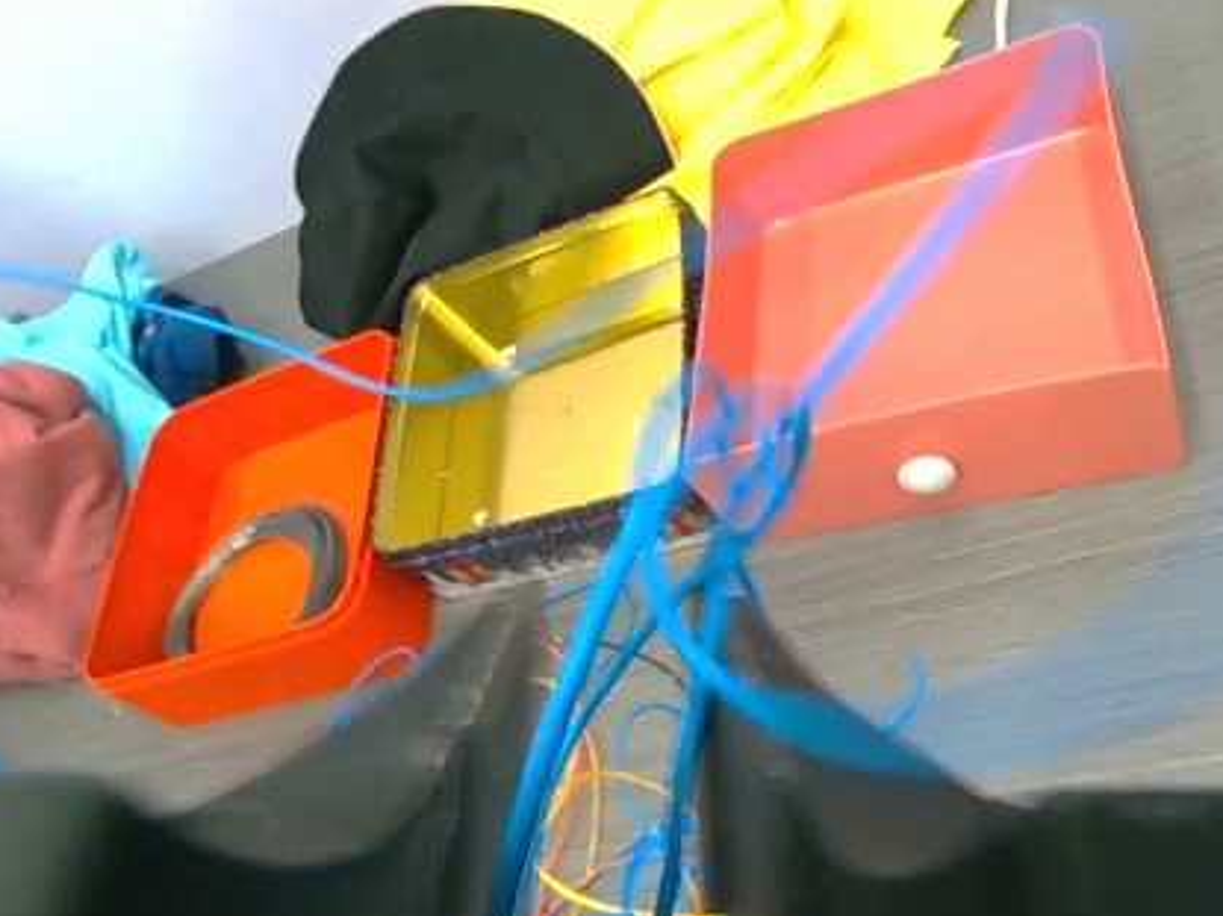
Question: More than 30 cm wide: is that true of the black cloth near x=478, y=128?
Answer: No.

Question: Can you measure the yellow cloth near x=761, y=10 to the black cloth near x=478, y=128? (in centimeters) Answer in a sentence.
Answer: The real-world distance between the yellow cloth near x=761, y=10 and the black cloth near x=478, y=128 is approximately 17.7 cm.

Question: Find the depth of the yellow cloth near x=761, y=10. (in centimeters) Answer in a sentence.
Answer: In this image, the depth of the yellow cloth near x=761, y=10 is roughly 60.0 cm.

